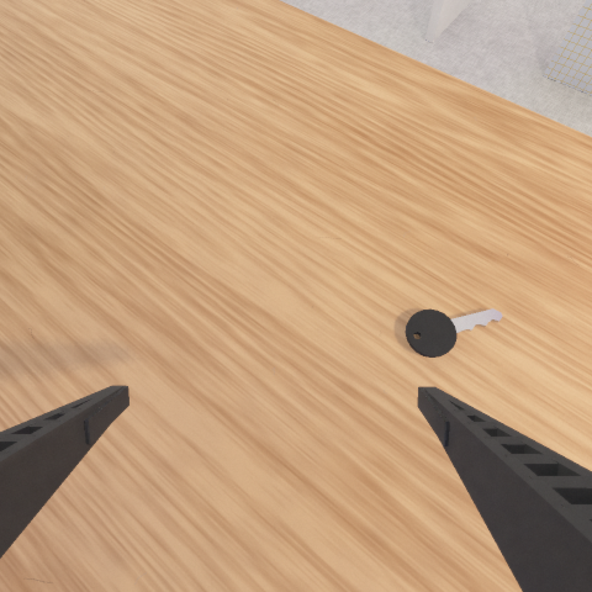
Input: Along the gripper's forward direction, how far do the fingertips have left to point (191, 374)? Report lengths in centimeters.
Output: 7.3 cm
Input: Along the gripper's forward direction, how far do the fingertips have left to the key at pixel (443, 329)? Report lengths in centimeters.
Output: 7.7 cm
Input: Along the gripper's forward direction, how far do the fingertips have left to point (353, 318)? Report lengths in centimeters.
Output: 8.6 cm
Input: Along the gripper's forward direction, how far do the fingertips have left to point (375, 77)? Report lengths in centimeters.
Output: 18.7 cm
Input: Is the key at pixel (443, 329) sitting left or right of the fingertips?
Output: Right
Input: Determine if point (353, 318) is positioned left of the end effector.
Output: No
